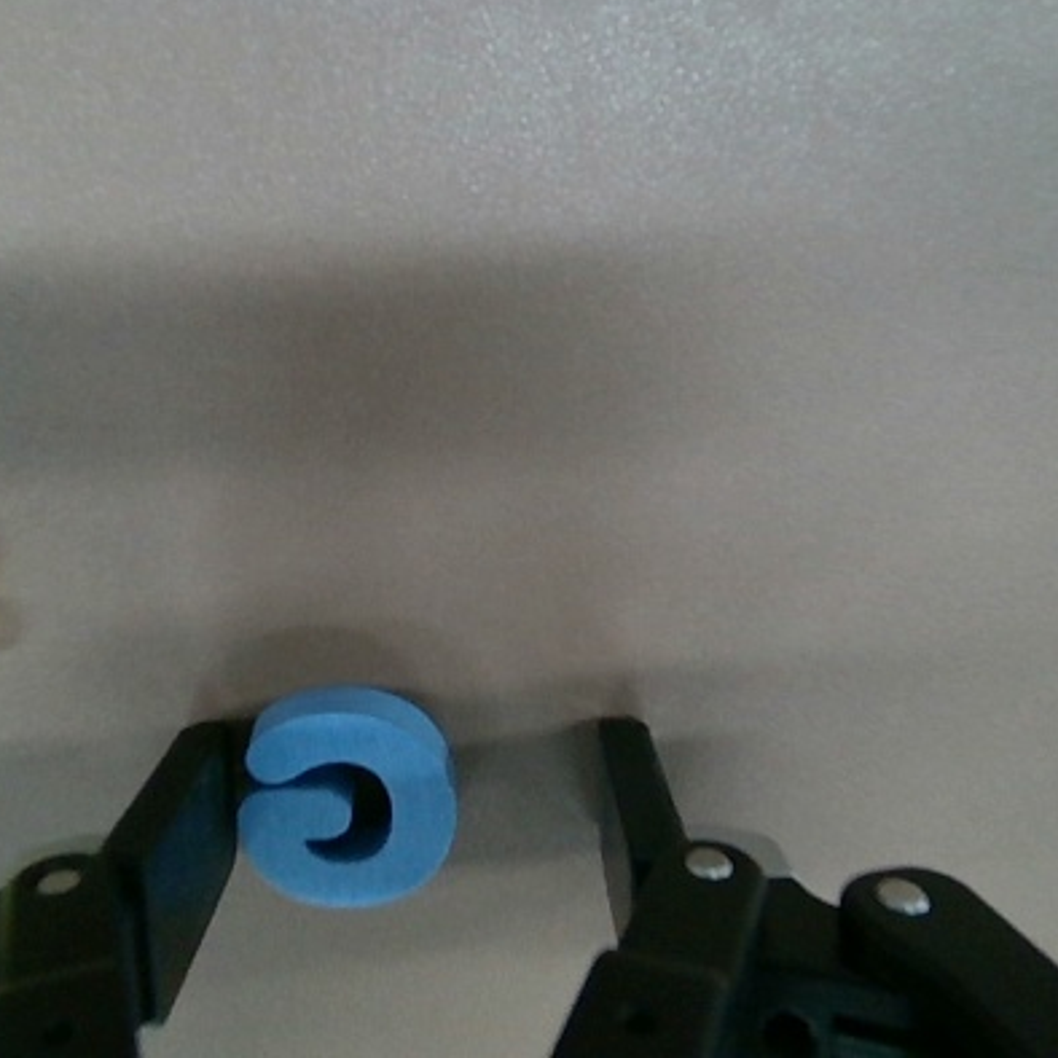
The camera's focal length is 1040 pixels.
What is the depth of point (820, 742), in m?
0.152
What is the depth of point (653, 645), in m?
0.148
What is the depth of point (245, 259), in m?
0.136
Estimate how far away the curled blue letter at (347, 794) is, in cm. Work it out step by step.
Actual size ≈ 3.3 cm
Edge pixels: (347, 688), (347, 906)
Size in pixels = 906 - 688 = 218 px
Distance from the camera = focal length · actual size / size in pixels = 1040 · 3.3 / 218 = 15.7 cm
